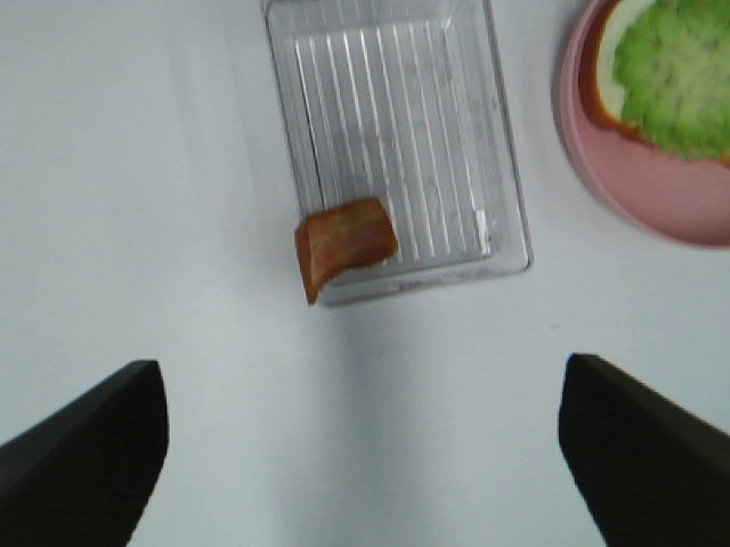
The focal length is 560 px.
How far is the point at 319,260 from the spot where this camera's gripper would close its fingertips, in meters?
0.222

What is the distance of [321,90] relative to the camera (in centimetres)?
37.2

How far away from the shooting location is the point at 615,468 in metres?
0.100

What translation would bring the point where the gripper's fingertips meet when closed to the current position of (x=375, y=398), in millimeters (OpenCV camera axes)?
(9, 69, 257)

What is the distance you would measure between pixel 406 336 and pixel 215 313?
0.127m

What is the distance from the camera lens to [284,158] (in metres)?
0.369

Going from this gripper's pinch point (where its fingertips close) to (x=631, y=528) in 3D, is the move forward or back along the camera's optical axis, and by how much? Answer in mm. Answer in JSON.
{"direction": "back", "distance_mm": 25}

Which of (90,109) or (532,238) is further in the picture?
(532,238)

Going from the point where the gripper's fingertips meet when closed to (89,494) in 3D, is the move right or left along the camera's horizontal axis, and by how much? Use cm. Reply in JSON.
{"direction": "left", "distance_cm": 4.3}

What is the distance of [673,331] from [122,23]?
422 mm

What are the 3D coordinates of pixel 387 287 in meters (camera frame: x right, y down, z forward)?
(0.016, 0.026, 0.377)

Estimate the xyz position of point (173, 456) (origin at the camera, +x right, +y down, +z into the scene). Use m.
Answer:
(-0.121, 0.133, 0.364)

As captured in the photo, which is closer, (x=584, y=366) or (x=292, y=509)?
(x=584, y=366)

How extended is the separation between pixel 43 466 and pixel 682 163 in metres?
0.421

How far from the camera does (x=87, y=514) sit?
88 millimetres

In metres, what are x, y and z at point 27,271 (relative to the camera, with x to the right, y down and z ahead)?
(-0.208, 0.014, 0.353)

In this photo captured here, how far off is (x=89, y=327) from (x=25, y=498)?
1.028ft

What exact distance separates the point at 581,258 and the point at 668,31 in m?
0.155

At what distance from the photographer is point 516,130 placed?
0.387m

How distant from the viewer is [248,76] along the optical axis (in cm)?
36.7

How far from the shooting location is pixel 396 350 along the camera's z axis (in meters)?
0.378

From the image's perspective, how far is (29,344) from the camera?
0.353 metres

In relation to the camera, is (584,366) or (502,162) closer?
(584,366)

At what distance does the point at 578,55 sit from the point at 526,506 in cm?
30.8

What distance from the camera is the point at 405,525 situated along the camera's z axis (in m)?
0.381
